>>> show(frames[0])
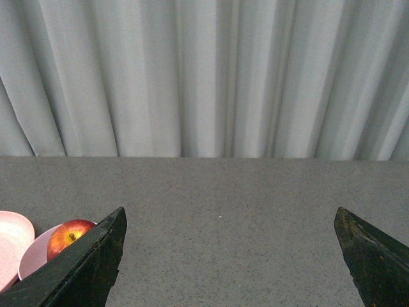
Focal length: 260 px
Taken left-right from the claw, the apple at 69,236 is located 0.19 m to the left.
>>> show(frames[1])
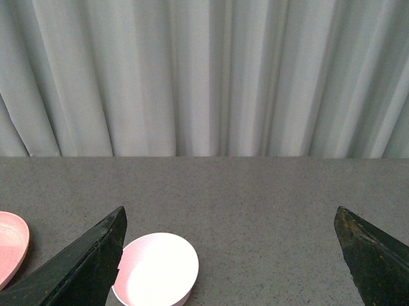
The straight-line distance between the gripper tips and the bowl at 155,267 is 0.35 m.
